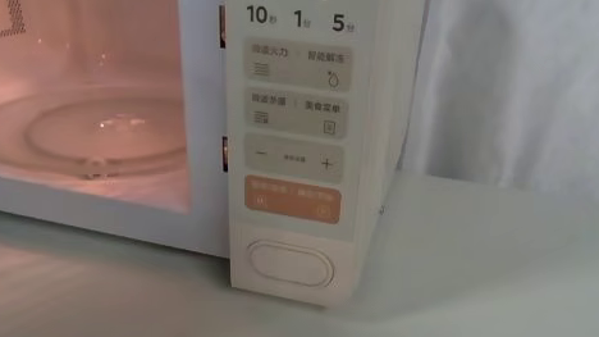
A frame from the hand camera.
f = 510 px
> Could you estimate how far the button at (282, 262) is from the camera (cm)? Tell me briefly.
The depth of the button at (282, 262) is 32.1 centimetres.
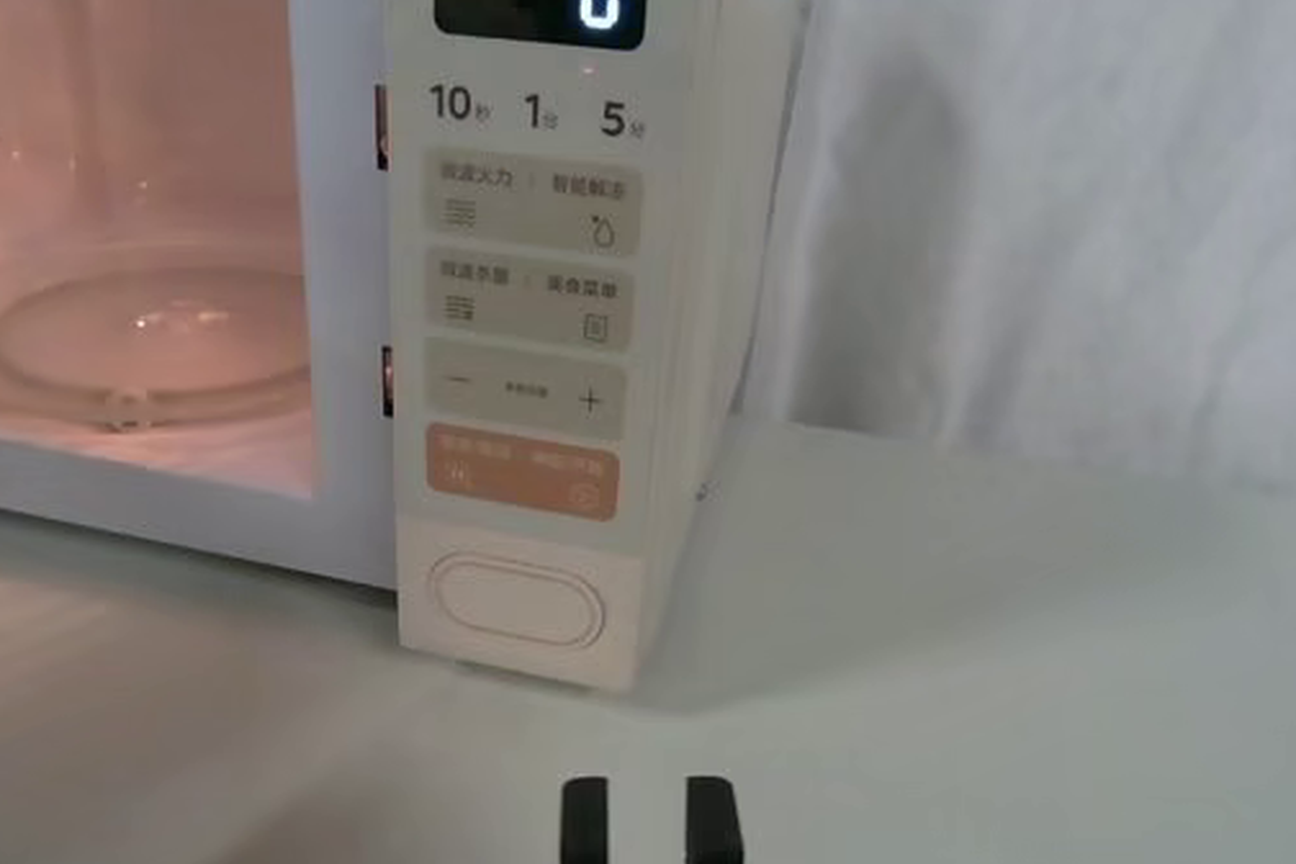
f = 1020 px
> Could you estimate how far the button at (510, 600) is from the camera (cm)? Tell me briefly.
The depth of the button at (510, 600) is 32.1 centimetres.
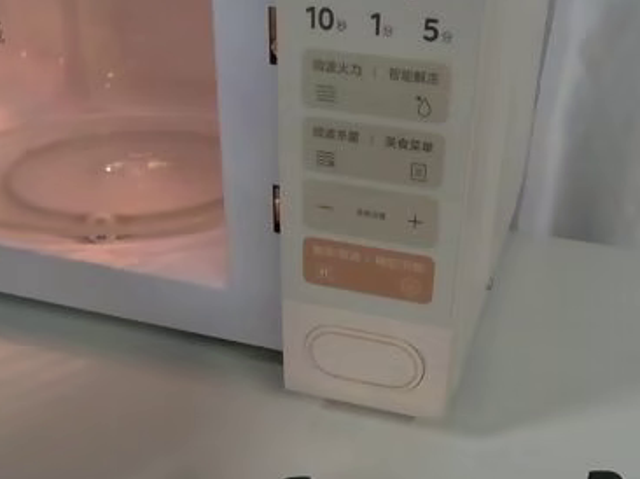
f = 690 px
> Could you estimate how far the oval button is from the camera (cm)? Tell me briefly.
The depth of the oval button is 32.1 centimetres.
